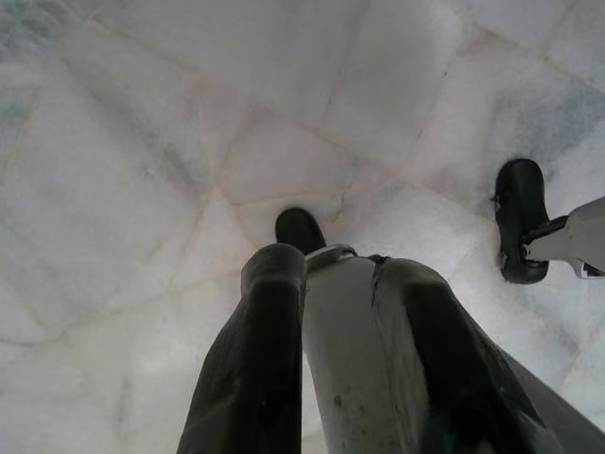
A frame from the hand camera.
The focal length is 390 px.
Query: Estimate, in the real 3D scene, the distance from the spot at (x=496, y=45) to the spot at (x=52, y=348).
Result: 867 millimeters.
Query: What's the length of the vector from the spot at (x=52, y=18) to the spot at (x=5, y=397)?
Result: 629 millimeters.
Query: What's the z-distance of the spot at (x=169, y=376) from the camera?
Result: 655 millimeters.
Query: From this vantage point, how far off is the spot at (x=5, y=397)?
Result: 664 millimeters.
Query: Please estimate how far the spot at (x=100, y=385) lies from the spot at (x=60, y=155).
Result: 391 millimeters.
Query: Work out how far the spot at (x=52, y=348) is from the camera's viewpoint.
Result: 650 millimeters.
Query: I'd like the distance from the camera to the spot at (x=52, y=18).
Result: 577 millimeters.
